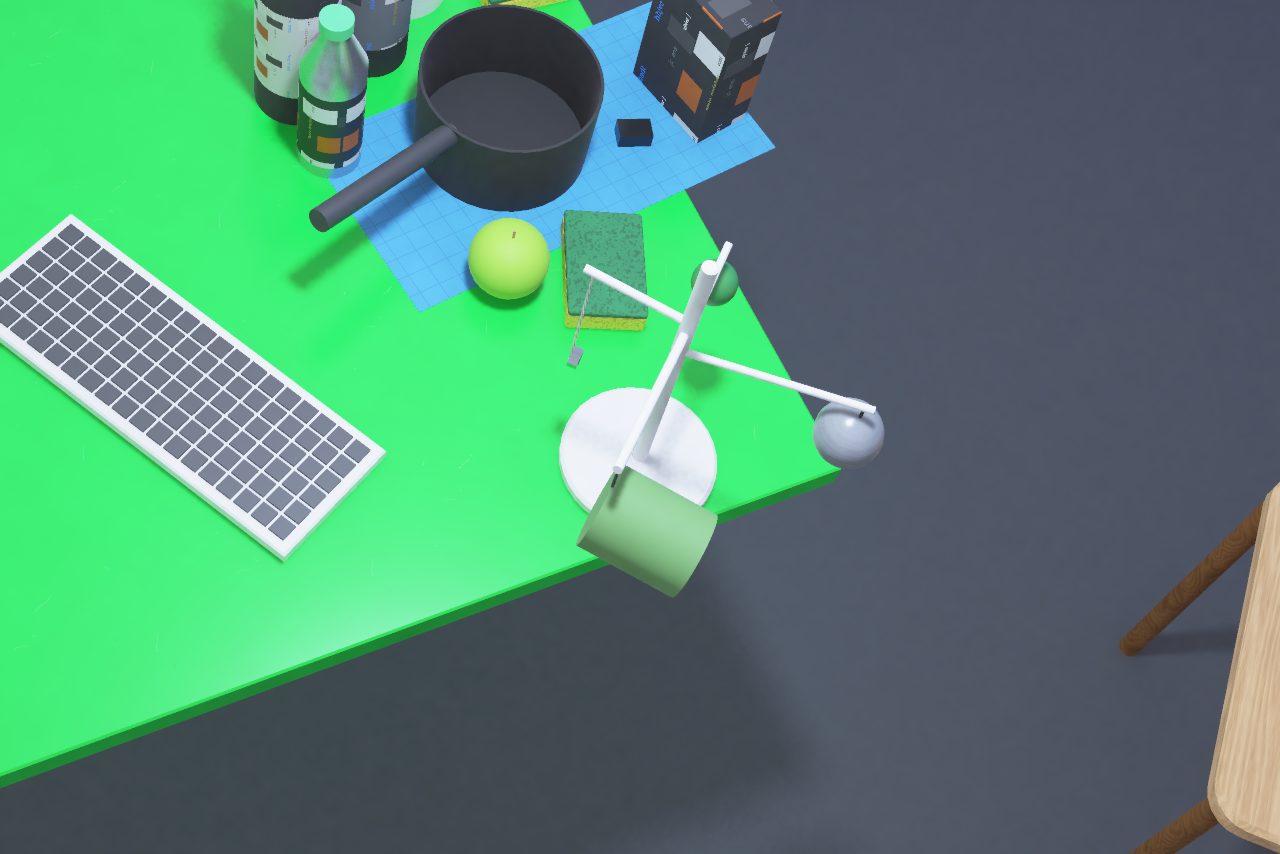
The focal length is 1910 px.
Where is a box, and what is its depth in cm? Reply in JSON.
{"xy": [705, 59], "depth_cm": 177.1}
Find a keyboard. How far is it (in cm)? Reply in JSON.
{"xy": [180, 387], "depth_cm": 161.4}
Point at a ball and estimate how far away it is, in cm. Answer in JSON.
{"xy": [847, 436], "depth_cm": 148.6}
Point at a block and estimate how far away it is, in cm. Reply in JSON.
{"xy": [633, 132], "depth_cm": 183.0}
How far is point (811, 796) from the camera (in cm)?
235.6
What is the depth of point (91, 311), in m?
1.64
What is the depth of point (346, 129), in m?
1.71
